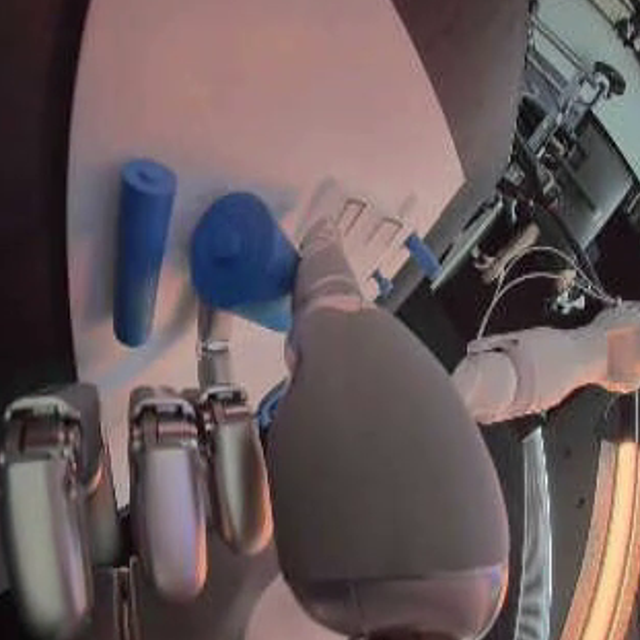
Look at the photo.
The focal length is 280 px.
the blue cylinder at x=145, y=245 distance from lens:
6 cm
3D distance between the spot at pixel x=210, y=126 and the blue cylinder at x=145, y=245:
4 cm
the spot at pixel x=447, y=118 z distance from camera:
18 cm
